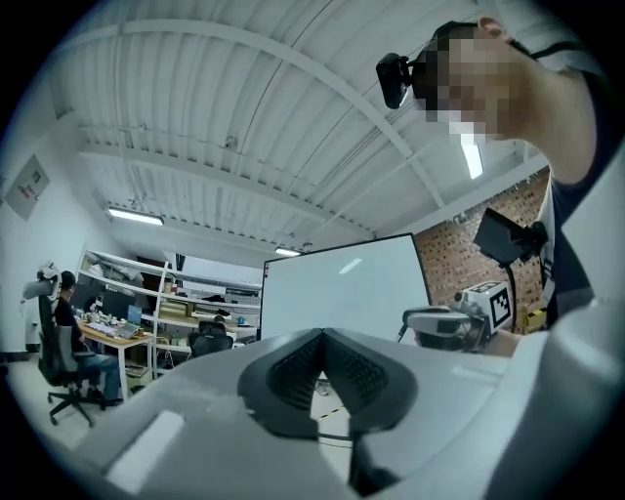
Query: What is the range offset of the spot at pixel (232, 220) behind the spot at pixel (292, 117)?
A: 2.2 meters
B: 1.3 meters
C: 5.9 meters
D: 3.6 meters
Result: B
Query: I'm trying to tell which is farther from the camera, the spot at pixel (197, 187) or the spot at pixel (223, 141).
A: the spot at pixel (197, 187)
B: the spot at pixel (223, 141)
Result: A
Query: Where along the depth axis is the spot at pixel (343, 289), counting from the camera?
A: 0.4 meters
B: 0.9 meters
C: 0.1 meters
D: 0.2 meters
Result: B
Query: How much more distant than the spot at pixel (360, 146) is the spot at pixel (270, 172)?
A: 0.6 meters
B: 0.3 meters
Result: B
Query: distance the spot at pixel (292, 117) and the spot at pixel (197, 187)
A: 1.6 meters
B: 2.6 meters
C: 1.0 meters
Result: A
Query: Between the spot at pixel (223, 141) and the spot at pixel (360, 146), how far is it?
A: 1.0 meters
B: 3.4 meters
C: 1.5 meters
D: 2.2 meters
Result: C
